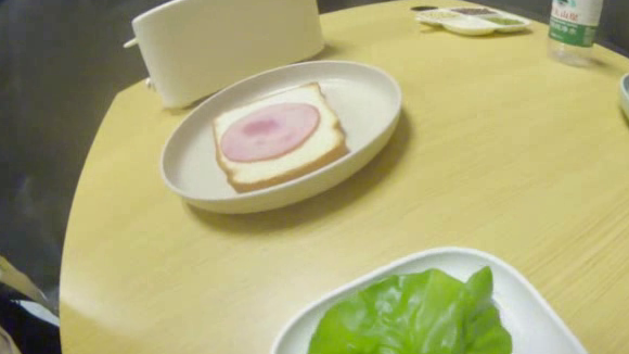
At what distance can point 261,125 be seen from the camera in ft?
0.965

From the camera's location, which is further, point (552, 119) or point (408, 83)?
point (408, 83)

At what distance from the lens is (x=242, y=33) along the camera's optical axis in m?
0.381

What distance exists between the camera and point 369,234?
8.31 inches

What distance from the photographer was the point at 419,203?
0.728 feet

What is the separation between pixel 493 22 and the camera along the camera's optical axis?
0.457m

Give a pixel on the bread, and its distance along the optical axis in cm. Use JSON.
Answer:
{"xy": [279, 137], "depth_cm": 27.5}

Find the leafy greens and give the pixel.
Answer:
[403, 338]

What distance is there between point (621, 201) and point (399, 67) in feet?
0.948

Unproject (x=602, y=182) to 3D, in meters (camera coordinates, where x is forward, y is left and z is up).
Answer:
(0.196, -0.203, 0.006)

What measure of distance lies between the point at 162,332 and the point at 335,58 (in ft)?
1.300

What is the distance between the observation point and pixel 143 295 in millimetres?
221

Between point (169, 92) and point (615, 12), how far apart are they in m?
0.731

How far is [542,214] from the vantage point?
0.625ft

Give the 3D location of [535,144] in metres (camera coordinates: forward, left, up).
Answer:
(0.244, -0.170, 0.037)

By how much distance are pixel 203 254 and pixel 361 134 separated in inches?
6.08

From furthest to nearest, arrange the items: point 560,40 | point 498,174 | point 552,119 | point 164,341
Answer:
point 560,40, point 552,119, point 498,174, point 164,341

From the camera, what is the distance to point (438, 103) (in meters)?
0.314

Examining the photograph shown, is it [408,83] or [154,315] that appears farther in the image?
[408,83]
